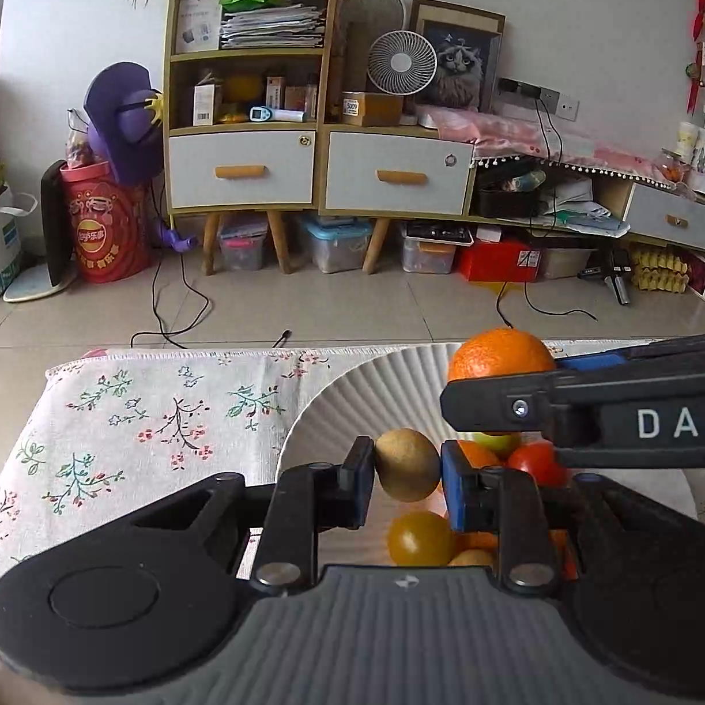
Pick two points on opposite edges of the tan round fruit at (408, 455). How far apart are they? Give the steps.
Real span ≈ 2.6 cm
Opposite edges: (408, 428), (408, 501)
Span in pixels = 501 − 428 = 73 px
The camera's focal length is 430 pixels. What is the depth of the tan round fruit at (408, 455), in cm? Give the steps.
Distance = focal length × real span / span in pixels = 430 × 2.6 / 73 = 15.3 cm
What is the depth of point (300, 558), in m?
0.065
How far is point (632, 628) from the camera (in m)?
0.044
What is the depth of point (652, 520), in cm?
7.1
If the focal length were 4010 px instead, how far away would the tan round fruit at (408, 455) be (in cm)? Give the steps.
Distance = focal length × real span / span in pixels = 4010 × 2.6 / 73 = 142.8 cm
